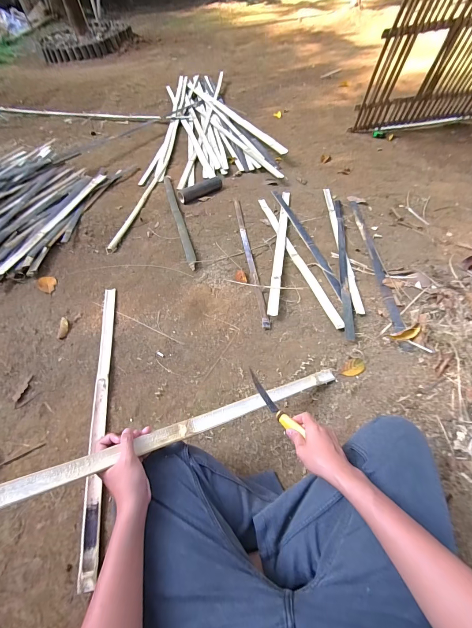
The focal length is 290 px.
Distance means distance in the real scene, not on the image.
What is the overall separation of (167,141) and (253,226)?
1.40 m

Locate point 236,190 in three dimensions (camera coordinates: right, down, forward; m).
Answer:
(0.001, -0.718, 1.677)

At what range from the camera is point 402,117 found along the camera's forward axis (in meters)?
2.21

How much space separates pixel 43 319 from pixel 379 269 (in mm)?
1312

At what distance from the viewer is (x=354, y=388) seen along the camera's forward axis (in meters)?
0.85

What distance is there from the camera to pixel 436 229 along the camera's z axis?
1314mm

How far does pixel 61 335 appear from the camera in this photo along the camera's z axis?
1.03 m

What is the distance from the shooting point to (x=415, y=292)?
3.446ft

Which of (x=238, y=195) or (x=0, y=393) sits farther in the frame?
(x=238, y=195)

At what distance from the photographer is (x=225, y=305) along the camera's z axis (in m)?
1.08

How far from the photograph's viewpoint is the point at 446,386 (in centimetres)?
81.9

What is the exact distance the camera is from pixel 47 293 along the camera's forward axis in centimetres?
118.1

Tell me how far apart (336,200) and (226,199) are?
1.916 ft

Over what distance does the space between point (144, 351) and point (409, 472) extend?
0.80 m

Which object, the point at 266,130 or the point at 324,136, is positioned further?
the point at 266,130

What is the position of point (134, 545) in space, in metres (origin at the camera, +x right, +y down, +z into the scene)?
(-0.152, 0.348, 0.436)

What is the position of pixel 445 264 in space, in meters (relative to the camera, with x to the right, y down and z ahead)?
(0.827, -0.194, 1.144)

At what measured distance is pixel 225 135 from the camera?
2213mm

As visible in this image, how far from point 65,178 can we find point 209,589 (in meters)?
2.04

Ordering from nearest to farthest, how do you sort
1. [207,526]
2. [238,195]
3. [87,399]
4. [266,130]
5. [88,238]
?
[207,526] < [87,399] < [88,238] < [238,195] < [266,130]

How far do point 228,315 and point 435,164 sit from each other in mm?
1766

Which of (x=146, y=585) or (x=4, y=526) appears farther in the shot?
(x=4, y=526)

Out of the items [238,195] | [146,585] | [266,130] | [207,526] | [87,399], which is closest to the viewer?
[146,585]
